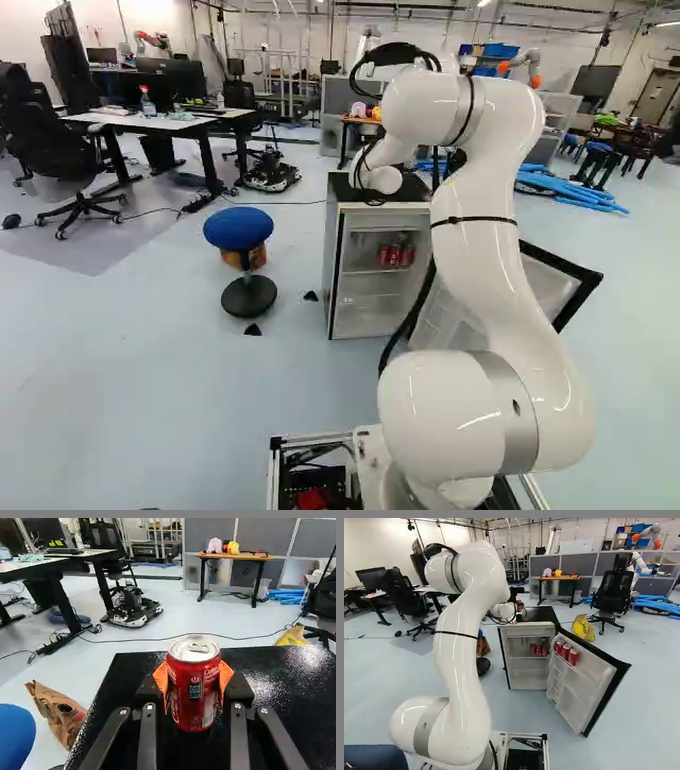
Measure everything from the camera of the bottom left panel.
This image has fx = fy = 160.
Measured from the camera, the farther of the surface at (136, 607) and the red drink can at (194, 690) is the surface at (136, 607).
The z-distance from the camera to the surface at (221, 536) is 2.35 m.
In this image, the depth of the surface at (284, 557) is roughly 2.30 m.
In this image, the depth of the surface at (195, 645) is roughly 0.17 m.
The estimated depth of the surface at (147, 605) from the camera is 2.18 m.
The surface at (43, 659) has a depth from the camera of 1.68 m.
The surface at (11, 652) appears at a camera distance of 1.84 m.
In the real scene, the surface at (43, 659) and the red drink can at (194, 690) are separated by 1.92 m, point to point.
